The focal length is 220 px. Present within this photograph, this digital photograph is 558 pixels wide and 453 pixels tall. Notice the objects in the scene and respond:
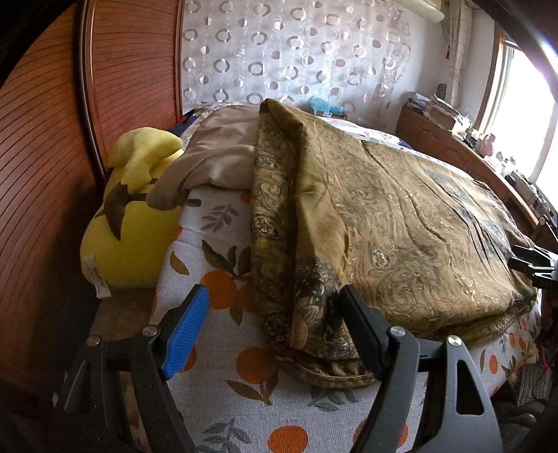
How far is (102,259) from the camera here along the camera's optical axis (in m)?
0.228

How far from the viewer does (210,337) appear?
0.341 feet

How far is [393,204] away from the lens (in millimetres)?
183

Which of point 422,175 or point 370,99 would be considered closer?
point 422,175

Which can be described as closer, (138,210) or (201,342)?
(201,342)

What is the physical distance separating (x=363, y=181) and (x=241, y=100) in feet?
6.280

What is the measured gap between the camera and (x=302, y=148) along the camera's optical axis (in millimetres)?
193

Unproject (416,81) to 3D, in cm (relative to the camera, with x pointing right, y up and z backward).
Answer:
(146.4, 156.8, -140.2)

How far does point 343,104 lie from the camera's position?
5.569ft

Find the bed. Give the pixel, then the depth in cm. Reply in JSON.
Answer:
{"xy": [216, 390], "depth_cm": 8.5}

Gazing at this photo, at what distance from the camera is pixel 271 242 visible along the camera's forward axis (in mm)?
136

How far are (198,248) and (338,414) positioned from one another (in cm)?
13.5

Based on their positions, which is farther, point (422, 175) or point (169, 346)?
point (422, 175)

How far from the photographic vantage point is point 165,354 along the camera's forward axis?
61 mm

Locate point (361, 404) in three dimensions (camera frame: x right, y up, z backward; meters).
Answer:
(0.049, -0.094, -0.084)

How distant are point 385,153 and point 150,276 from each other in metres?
0.399

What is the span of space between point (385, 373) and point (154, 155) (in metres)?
0.419

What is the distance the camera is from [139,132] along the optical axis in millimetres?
342
